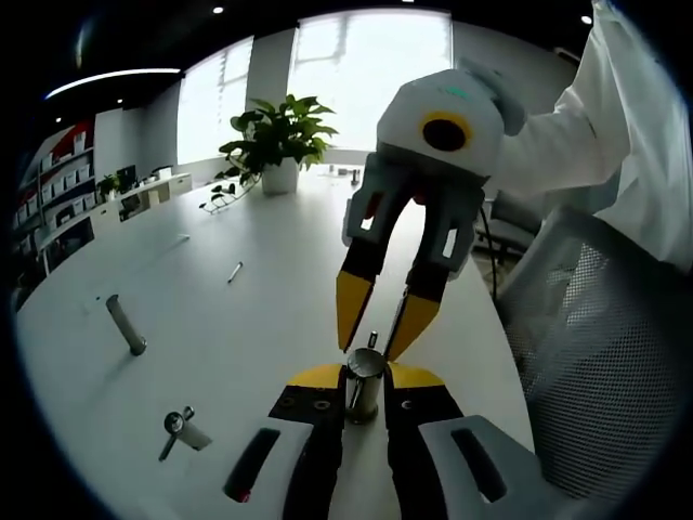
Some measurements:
Question: Is the pin at (366, 377) more remote from the camera than point (513, 223)? True or false?
Answer: false

Question: How far does the pin at (366, 377) sit from point (332, 193) in inches? Number only.
Answer: 28.4

Question: What is the Euclidean distance between point (332, 425) and point (513, 223) in inches? Number only.
Answer: 80.6

Question: Quick one: depth of point (222, 392) in inches? Number only.
Answer: 5.5

Question: Along the viewing direction, how far away is point (208, 309) in inches? Number only.
Answer: 8.7

Question: Which one is more distant from the lens: point (196, 400) or point (332, 193)?
Answer: point (332, 193)

Question: depth from camera for point (313, 126)
Report lengths in inches. Number only.
Answer: 24.9

Question: distance point (196, 400) and point (222, 392)
Report lengths in inches. Number only.
Answer: 1.0

